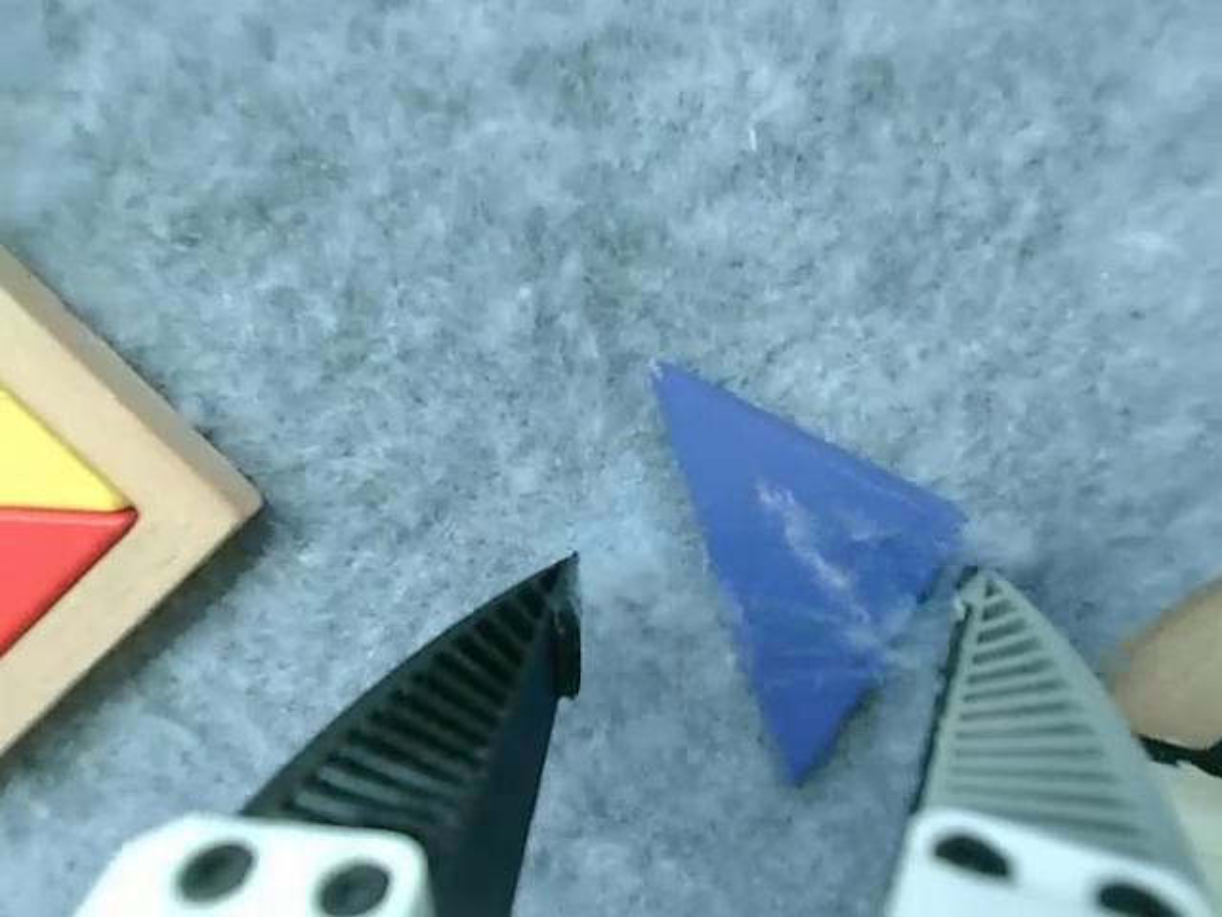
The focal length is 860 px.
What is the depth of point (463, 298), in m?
0.120
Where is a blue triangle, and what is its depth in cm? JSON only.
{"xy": [810, 553], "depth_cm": 12.7}
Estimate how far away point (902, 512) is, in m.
0.126
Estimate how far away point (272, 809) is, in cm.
8.4
